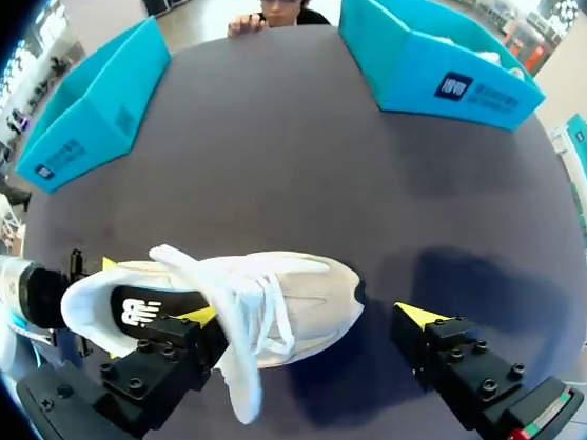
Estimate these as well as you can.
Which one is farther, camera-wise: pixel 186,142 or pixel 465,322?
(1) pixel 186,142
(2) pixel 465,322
1
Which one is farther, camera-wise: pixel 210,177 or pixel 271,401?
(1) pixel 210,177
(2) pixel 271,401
1
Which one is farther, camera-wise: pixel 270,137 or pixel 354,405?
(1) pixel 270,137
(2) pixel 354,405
1
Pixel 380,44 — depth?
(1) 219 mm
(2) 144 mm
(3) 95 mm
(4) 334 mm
1
